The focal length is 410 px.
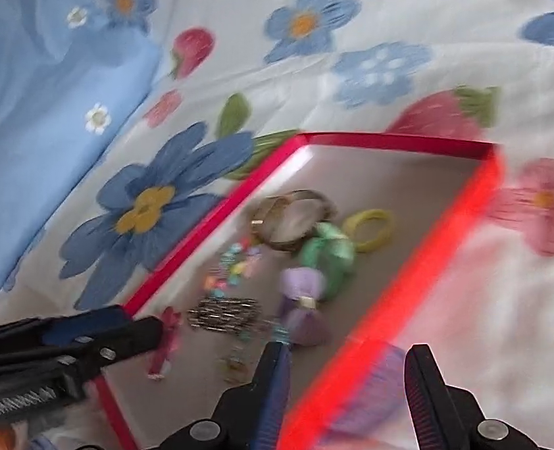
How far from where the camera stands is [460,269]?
21.4 centimetres

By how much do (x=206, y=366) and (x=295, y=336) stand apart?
7.7 centimetres

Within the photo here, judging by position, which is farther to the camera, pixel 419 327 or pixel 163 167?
pixel 163 167

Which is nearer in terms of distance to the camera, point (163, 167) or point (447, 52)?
point (447, 52)

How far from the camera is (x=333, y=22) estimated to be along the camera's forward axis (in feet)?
1.580

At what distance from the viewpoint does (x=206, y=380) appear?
0.825 feet

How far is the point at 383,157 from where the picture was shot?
320mm

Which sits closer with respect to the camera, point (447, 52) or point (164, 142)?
point (447, 52)

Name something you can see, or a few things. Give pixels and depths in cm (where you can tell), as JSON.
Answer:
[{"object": "blue pillow", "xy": [4, 106]}, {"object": "red-rimmed tray", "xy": [473, 199], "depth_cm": 21.6}]

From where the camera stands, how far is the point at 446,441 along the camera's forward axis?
0.224 ft

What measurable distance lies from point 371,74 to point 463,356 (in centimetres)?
33.5

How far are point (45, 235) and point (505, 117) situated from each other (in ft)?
2.058

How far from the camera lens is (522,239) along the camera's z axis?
0.206 m

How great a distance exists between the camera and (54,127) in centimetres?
60.7

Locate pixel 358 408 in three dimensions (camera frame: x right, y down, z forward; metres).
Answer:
(0.037, 0.089, 0.180)

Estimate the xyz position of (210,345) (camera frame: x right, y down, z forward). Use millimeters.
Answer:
(-48, 84, 274)

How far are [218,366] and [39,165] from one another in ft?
1.741

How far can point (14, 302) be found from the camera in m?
0.485
